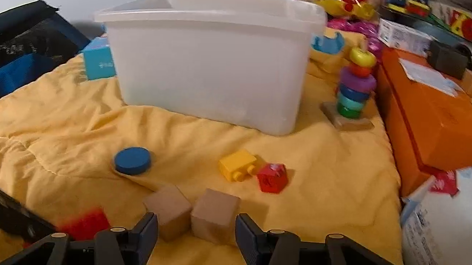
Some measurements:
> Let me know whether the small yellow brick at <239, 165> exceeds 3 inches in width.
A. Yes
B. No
B
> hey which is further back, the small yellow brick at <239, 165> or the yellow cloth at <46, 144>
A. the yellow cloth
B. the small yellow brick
A
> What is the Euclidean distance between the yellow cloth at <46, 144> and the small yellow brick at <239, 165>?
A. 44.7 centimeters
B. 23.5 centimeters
B
